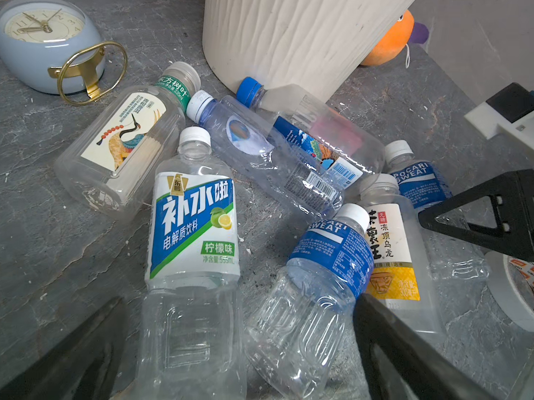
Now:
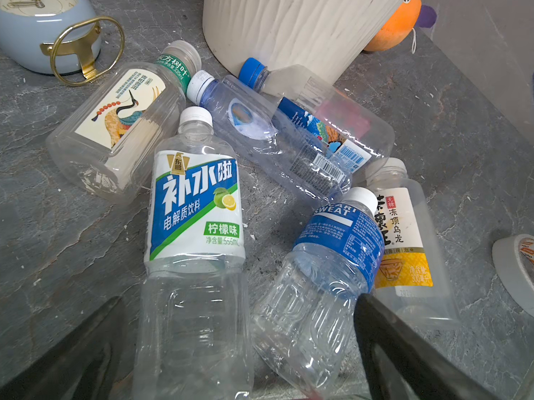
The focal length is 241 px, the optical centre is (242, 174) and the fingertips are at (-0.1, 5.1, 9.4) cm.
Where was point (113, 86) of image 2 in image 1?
[117, 109]
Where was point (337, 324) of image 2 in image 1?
[324, 337]
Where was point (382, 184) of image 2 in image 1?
[375, 199]
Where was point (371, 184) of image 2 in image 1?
[365, 199]
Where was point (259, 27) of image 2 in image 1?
[256, 49]
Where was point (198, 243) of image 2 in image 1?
[196, 261]
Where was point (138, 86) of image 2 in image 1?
[140, 110]
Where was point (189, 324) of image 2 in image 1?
[186, 338]
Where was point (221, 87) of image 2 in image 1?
[219, 107]
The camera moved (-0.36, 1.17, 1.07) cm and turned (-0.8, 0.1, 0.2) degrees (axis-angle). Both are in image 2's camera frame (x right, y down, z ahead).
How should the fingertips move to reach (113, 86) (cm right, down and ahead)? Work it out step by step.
Same point in image 1: (117, 109)
Lens distortion: small
With the camera's turn undone = (117, 109) rotated by (0.8, -0.1, -0.2) degrees = (116, 106)
Parallax in y = 106 - 86 = 20 px
Pixels from centre = 106 - 174 = -68 px
Depth = (focal length * move down - pixels from centre * move ahead) / parallax = (241 * 1.17 - (-68) * 1.07) / 20 = (281.97 - (-72.76)) / 20 = 354.73 / 20 = 17.7 cm
Right of the camera ≈ -9.5 cm
Down from the camera ≈ -6.1 cm
From the fingertips = (right, down, depth) - fingertips = (-9.5, -6.1, 17.7) - (-0.1, 5.1, 9.4) = (-9.4, -11.2, 8.3) cm
Would closing now pinch that exact spot? no
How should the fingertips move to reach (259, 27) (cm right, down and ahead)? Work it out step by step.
Same point in image 1: (256, 49)
Lens distortion: small, but non-square pixels can throw off triangulation
Depth ≈ 25.4 cm
Right of the camera ≈ 1.8 cm
Down from the camera ≈ -14.5 cm
From the fingertips = (right, down, depth) - fingertips = (1.8, -14.5, 25.4) - (-0.1, 5.1, 9.4) = (1.9, -19.6, 16.0) cm
Would closing now pinch that exact spot? no
